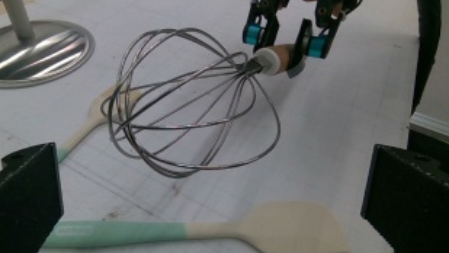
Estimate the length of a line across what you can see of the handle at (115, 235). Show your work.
Physical size ≈ 1.5 cm
Opposite edges: (115, 221), (115, 245)
Size in pixels = 245 - 221 = 24 px
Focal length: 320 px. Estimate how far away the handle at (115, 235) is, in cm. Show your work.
Depth = focal length · physical size / size in pixels = 320 · 1.5 / 24 = 20.0 cm
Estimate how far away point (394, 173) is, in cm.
8.4
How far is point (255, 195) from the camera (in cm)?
23.4
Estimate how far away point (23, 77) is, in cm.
32.2
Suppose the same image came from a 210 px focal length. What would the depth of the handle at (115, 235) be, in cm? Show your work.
Depth = focal length · physical size / size in pixels = 210 · 1.5 / 24 = 13.1 cm
